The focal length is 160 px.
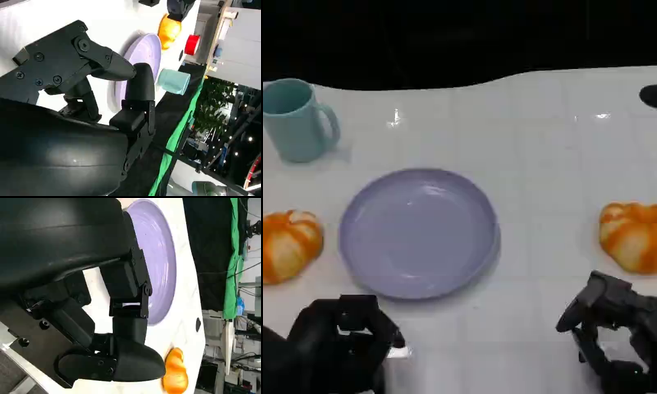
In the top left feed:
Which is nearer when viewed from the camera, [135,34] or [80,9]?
[80,9]

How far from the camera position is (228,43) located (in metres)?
2.060

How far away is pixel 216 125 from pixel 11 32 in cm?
483.1

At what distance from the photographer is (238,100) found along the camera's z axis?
4.635 meters

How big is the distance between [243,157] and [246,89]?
2062mm

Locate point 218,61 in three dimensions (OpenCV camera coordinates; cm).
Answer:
(126.9, -54.9, 229.7)

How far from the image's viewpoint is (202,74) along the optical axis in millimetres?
1137

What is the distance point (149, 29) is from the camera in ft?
1.227

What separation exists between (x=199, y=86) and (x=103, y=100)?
953 mm

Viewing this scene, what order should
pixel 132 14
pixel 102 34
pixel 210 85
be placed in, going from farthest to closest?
pixel 210 85 > pixel 132 14 > pixel 102 34

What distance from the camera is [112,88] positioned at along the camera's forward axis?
0.322 m

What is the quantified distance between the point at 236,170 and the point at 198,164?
17.662ft

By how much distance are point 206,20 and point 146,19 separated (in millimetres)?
1933

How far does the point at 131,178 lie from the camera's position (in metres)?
0.879

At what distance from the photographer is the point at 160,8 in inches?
15.20

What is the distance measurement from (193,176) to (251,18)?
1.874m

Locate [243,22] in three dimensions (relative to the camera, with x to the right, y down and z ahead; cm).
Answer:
(131.1, -89.6, 183.6)

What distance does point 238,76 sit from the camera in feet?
7.671

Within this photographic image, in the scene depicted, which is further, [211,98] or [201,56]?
[211,98]

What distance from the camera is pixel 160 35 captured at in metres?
0.424

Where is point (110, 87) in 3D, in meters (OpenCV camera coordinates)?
(-0.039, -0.023, 0.314)

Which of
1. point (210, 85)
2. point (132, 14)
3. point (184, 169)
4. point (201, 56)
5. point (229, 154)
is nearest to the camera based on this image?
point (132, 14)

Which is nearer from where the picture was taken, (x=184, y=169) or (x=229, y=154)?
(x=184, y=169)
